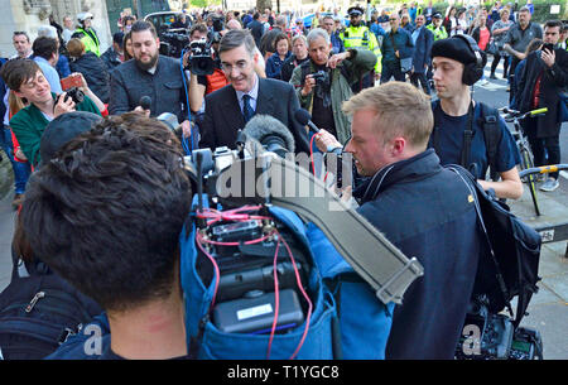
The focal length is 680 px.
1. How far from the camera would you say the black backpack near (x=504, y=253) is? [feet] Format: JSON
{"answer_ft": 6.3}
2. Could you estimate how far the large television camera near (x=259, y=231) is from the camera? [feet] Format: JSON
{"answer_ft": 4.3}
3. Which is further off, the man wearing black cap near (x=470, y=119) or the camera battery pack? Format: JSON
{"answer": "man wearing black cap"}
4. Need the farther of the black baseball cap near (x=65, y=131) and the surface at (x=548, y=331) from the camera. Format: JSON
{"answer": "surface at (x=548, y=331)"}
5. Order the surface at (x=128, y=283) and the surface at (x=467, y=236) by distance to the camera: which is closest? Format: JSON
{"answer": "surface at (x=128, y=283)"}
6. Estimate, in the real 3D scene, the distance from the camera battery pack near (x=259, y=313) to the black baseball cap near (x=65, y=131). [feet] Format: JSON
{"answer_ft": 3.3}
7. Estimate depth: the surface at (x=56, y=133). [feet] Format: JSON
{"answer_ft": 6.3}
